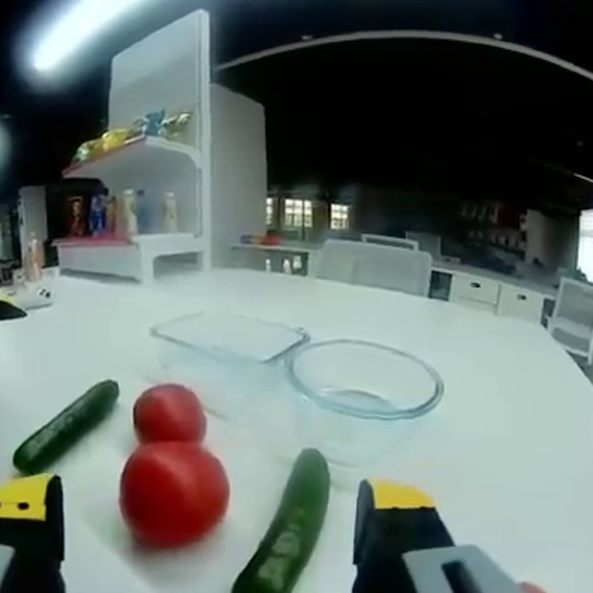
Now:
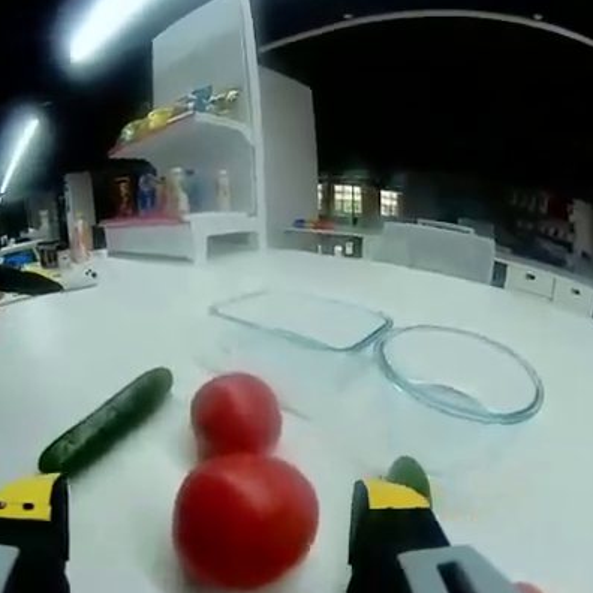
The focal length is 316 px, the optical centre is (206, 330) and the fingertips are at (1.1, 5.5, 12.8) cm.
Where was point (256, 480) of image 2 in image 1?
[183, 462]
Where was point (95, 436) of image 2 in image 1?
[56, 437]
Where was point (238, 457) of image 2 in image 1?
[169, 445]
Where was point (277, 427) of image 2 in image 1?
[203, 426]
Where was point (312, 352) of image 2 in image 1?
[234, 366]
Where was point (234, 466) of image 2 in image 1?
[165, 451]
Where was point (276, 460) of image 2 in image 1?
[199, 448]
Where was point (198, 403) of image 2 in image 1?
[138, 409]
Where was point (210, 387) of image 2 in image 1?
[148, 395]
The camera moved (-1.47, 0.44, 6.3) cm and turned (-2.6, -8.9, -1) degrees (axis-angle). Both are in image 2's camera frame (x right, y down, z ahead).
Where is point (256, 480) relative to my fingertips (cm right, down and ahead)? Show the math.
Same point in image 1: (183, 462)
Lens distortion: too large to triangulate
Estimated depth: about 12.7 cm
Right of the camera: about 2.2 cm
Down from the camera: about 6.6 cm
Offset = (right, down, depth) - fingertips = (2.2, 6.6, 12.7) - (1.1, 5.5, 12.8) = (1.1, 1.1, -0.1) cm
Would closing now pinch that exact spot? maybe
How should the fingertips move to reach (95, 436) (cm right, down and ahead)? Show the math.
Same point in image 1: (56, 437)
Lens distortion: too large to triangulate
Estimated depth: about 22.2 cm
Right of the camera: about -8.5 cm
Down from the camera: about 8.1 cm
Offset = (right, down, depth) - fingertips = (-8.5, 8.1, 22.2) - (1.1, 5.5, 12.8) = (-9.6, 2.6, 9.4) cm
Would closing now pinch that exact spot? no
